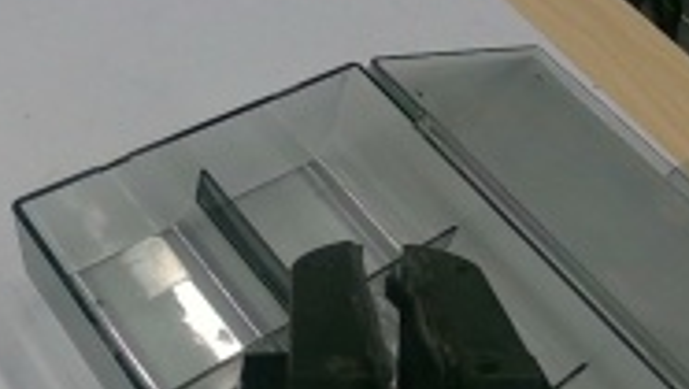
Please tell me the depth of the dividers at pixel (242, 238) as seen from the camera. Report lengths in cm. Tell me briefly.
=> Measured from the camera, the dividers at pixel (242, 238) is 26.0cm away.
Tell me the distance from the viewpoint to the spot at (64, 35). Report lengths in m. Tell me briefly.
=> The camera sees the spot at (64, 35) at a depth of 0.309m.
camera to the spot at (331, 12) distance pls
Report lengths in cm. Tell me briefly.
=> Looking through the camera, the spot at (331, 12) is about 35.5cm away.
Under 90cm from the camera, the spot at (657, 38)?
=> yes
